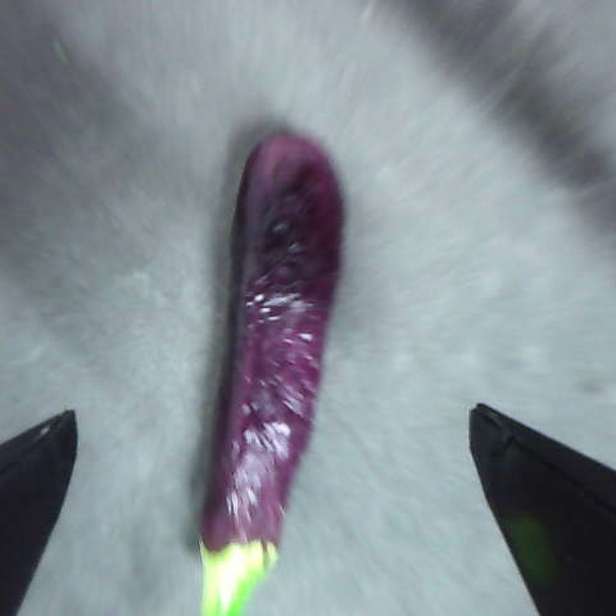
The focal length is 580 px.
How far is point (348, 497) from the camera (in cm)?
23.4
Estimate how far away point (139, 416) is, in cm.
22.9
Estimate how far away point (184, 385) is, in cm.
23.1
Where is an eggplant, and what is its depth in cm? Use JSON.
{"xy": [286, 236], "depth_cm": 20.3}
